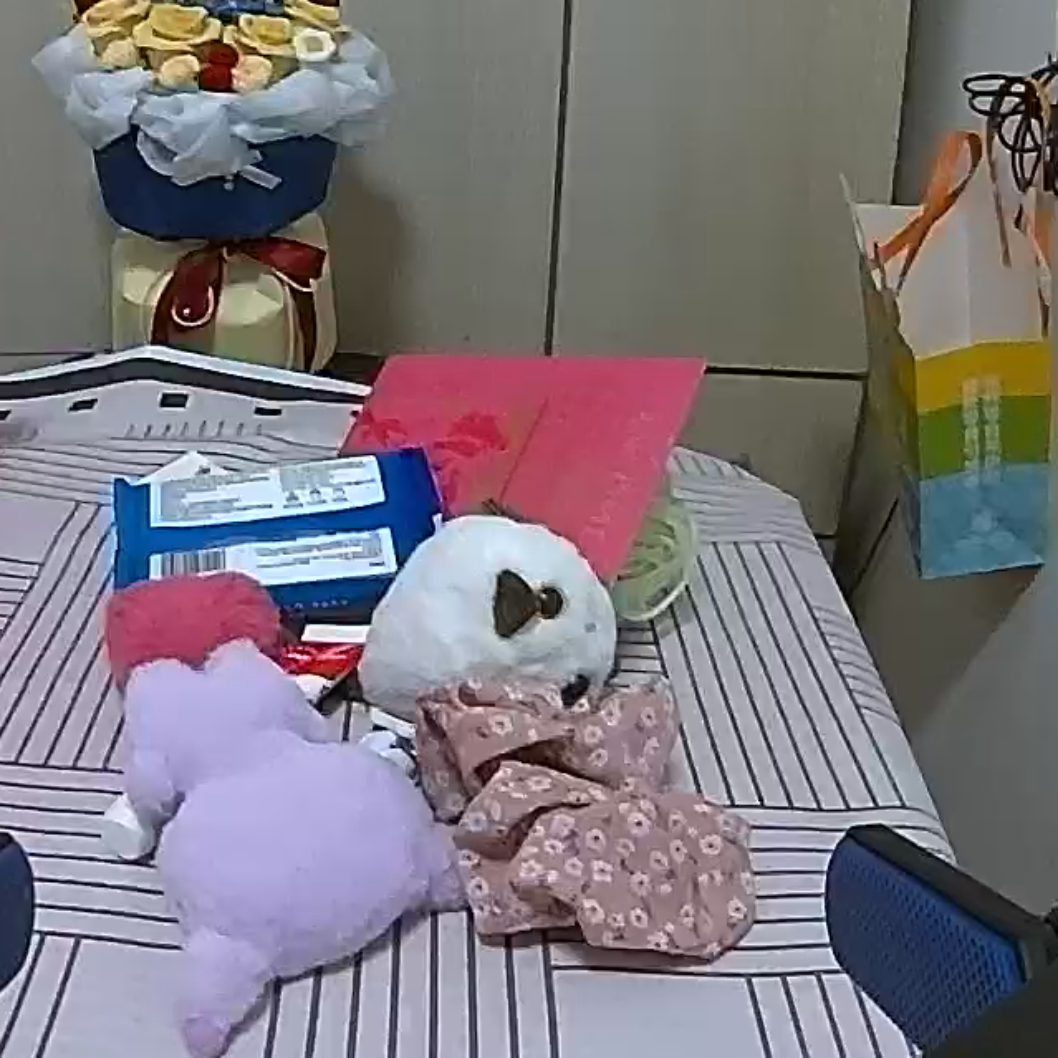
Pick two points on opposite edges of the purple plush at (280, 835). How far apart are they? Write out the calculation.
Real span ~ 7.3 cm
Edges: (159, 866), (424, 799)
Span in pixels = sqrt((424 - 159)**2 + (866 - 799)**2) = 273 px
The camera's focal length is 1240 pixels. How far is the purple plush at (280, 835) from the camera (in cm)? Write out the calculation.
Depth = focal length * real span / span in pixels = 1240 * 7.3 / 273 = 33.2 cm
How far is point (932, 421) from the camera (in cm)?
80.3
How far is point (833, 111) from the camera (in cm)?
113.5
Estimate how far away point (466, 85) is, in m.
1.119
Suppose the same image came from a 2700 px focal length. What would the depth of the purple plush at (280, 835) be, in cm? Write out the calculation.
Depth = focal length * real span / span in pixels = 2700 * 7.3 / 273 = 72.2 cm
